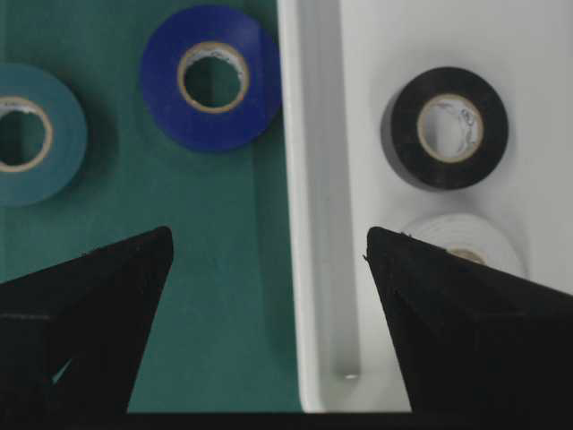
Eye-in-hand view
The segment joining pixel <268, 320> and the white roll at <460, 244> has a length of 4 inches.
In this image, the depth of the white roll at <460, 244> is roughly 12 inches.
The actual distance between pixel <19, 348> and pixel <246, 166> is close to 9 inches.
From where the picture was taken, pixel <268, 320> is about 12 inches away.
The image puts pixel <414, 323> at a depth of 5 inches.
